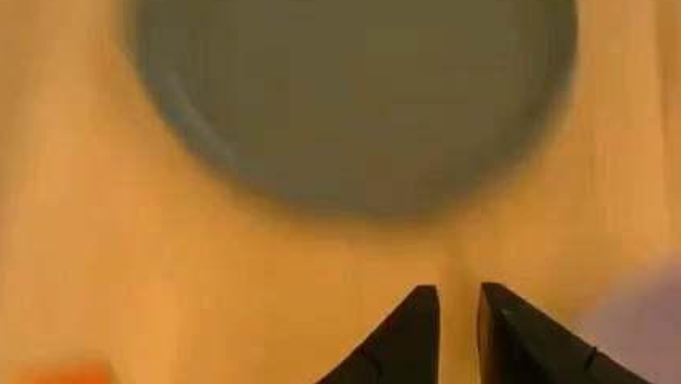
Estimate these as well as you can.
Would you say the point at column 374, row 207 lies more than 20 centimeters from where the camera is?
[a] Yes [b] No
[a] Yes
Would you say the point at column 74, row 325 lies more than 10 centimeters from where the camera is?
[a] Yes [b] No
[a] Yes
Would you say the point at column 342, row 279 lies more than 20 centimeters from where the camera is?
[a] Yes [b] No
[a] Yes
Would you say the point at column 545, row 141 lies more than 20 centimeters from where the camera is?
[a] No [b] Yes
[b] Yes
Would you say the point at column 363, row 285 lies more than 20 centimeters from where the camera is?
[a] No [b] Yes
[b] Yes
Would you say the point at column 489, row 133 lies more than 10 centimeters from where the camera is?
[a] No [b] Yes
[b] Yes
